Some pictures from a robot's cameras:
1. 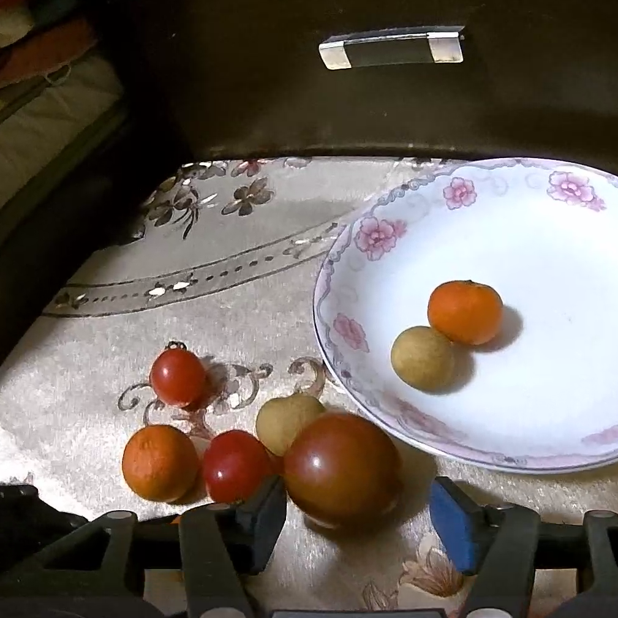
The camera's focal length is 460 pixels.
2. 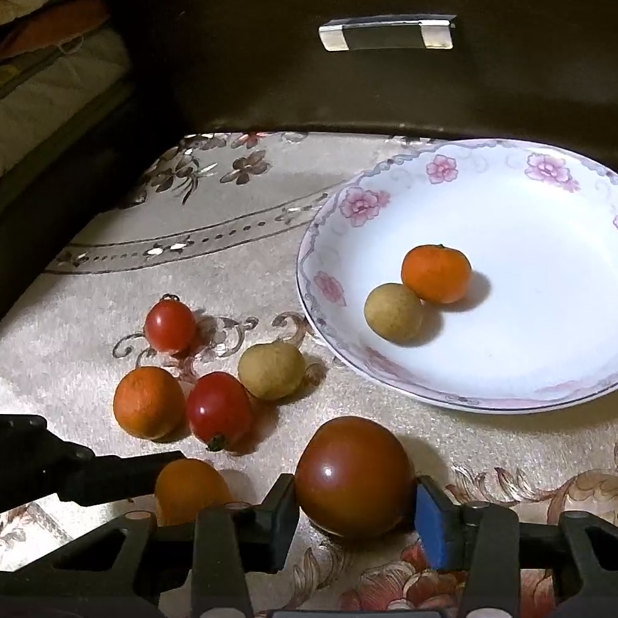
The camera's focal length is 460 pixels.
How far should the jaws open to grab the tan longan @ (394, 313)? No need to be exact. 0.03 m.
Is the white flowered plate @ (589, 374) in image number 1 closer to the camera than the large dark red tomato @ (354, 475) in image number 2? No.
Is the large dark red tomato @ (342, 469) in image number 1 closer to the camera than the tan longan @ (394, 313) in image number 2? Yes.
